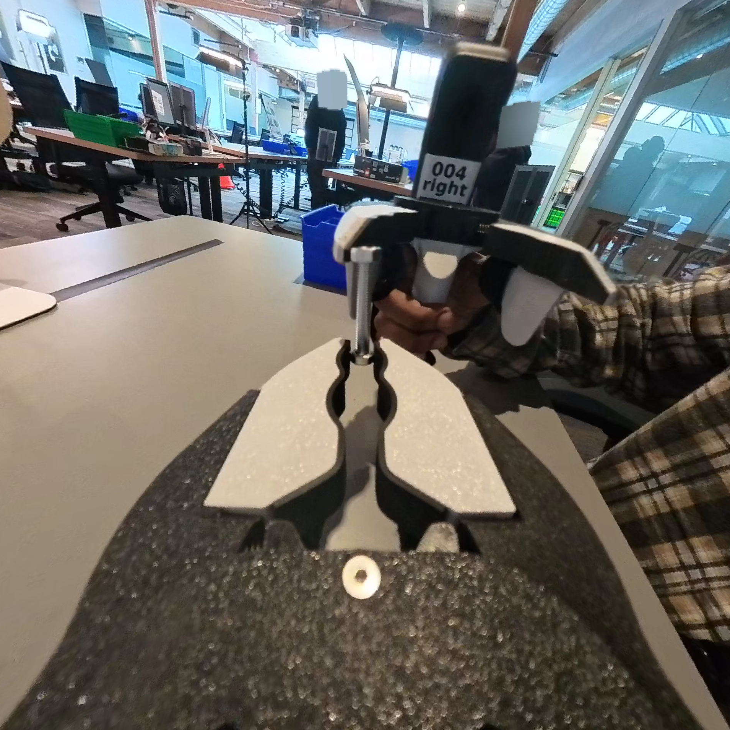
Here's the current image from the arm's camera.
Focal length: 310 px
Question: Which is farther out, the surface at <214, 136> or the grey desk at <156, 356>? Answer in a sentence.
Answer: Of the surface at <214, 136> and the grey desk at <156, 356>, the camera is farther from the surface at <214, 136>.

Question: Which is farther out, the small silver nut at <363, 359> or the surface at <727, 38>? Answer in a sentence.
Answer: Of the small silver nut at <363, 359> and the surface at <727, 38>, the camera is farther from the surface at <727, 38>.

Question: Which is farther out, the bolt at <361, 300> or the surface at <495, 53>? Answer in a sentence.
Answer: Of the bolt at <361, 300> and the surface at <495, 53>, the camera is farther from the surface at <495, 53>.

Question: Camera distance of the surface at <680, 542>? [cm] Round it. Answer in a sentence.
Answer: In this image, the depth of the surface at <680, 542> is roughly 25cm.

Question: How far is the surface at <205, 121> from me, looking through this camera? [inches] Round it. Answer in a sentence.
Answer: Relative to the camera, the surface at <205, 121> sits at a depth of 102in.

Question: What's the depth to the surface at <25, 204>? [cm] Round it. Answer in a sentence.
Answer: Seen from the camera, the surface at <25, 204> lies at a depth of 279cm.

